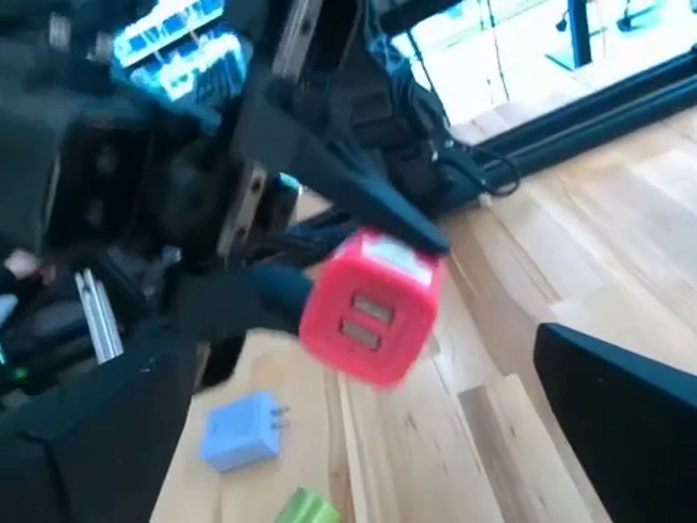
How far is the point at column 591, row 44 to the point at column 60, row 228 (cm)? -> 282.9 cm
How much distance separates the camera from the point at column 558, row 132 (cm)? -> 52.6 cm
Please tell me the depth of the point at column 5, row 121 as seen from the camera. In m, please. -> 0.125 m
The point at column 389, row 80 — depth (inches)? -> 16.4 in
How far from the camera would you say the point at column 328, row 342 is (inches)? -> 5.3 in
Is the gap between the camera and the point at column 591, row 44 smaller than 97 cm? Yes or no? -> no
